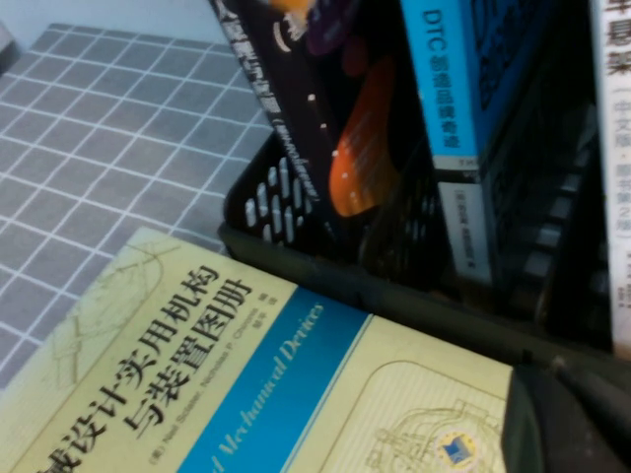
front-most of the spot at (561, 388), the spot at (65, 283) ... The spot at (561, 388)
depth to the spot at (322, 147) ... 12 inches
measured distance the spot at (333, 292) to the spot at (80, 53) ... 16 inches
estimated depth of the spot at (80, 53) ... 23 inches
